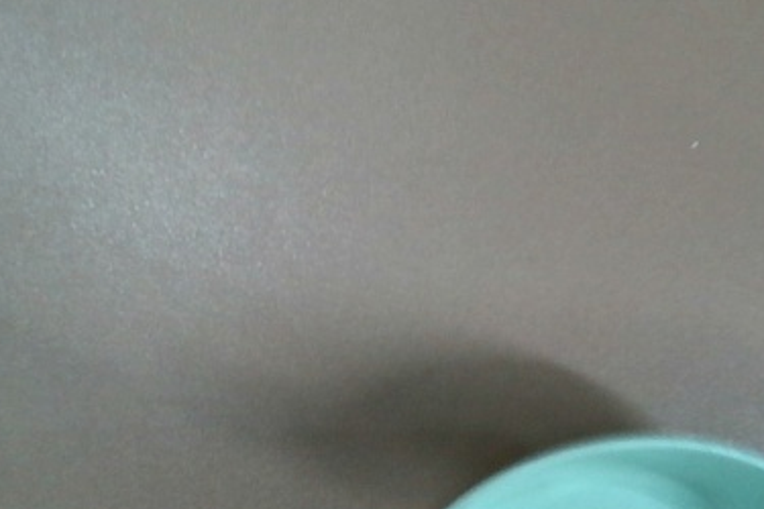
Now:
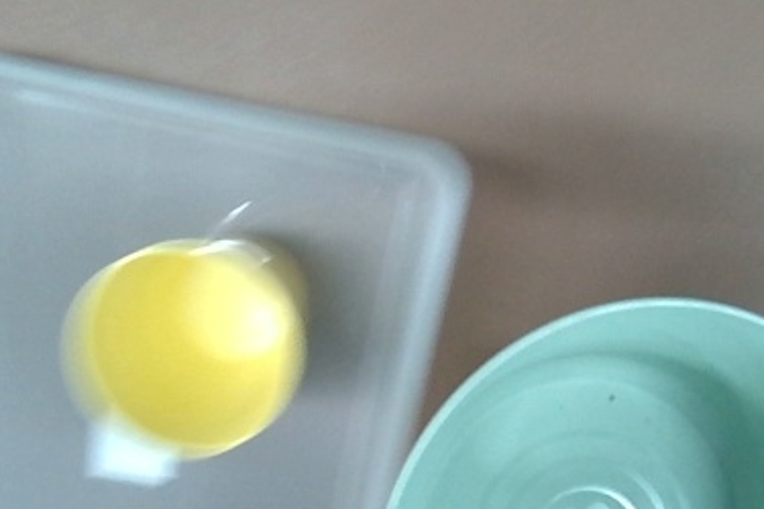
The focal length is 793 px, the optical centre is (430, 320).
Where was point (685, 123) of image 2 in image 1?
[200, 390]
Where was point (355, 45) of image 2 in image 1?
out of view
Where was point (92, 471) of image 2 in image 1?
out of view
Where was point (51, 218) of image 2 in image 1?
out of view
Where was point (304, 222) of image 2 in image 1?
out of view
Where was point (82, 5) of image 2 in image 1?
out of view
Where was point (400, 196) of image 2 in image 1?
out of view
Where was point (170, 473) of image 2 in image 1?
out of view
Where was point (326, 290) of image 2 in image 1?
out of view
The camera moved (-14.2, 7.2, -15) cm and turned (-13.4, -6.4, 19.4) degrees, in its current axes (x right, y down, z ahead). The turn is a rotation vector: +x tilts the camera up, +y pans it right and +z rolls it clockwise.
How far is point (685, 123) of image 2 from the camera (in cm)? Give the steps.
Same point in image 1: (200, 390)
Lens distortion: small
With the camera's turn undone = (200, 390) rotated by (13.4, 6.4, -19.4) degrees = (297, 264)
Parallax in x = 297 - 685 = -388 px
Pixels from centre = 297 - 430 = -133 px
Depth = (focal length · move right - pixels from centre · move ahead) / parallax = (793 · (-14.2) - (-133) · (-15)) / (-388) = (-11260.6 - 1995) / (-388) = -13255.6 / (-388) = 34.2 cm
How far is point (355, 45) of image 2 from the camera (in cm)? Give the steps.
Same point in image 1: out of view, so can't triangulate
Estimated depth ≈ 33.2 cm
